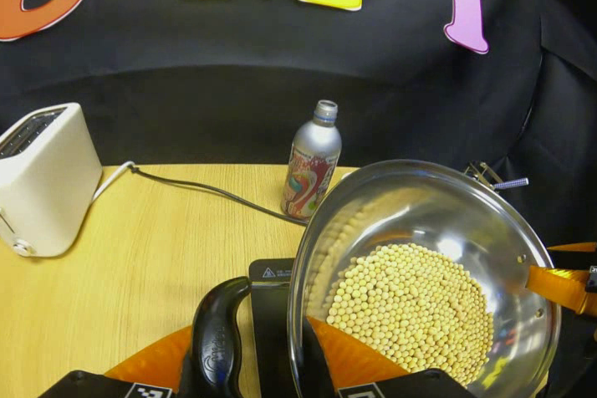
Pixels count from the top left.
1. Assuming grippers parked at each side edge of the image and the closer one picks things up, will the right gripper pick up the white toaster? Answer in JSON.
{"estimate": "no"}
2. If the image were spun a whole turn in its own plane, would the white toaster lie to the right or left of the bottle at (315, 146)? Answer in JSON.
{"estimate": "left"}
